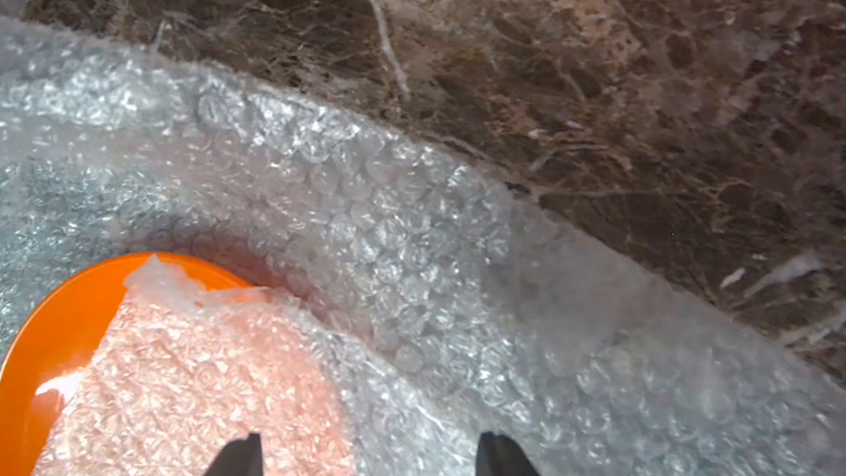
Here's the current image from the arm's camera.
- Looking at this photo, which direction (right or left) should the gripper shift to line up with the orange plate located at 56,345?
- left
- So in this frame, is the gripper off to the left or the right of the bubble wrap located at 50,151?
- right
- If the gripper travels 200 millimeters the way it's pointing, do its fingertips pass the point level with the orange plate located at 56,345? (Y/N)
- Y
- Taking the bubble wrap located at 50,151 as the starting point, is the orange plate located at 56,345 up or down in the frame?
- down
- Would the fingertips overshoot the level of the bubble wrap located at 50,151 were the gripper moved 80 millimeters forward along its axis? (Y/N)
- N
